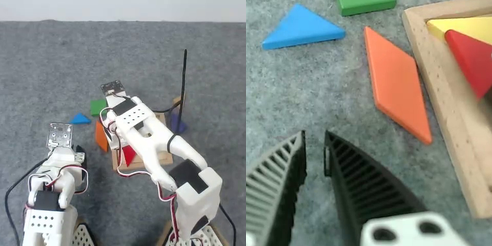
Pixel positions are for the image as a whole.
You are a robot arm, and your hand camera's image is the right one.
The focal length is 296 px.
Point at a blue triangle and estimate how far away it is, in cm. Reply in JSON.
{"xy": [301, 28], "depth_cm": 16.4}
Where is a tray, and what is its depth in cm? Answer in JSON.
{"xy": [438, 86], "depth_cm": 15.4}
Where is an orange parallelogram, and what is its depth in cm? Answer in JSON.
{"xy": [395, 83], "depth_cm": 15.4}
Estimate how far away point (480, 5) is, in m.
0.177
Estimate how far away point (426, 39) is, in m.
0.166
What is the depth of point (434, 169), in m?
0.145
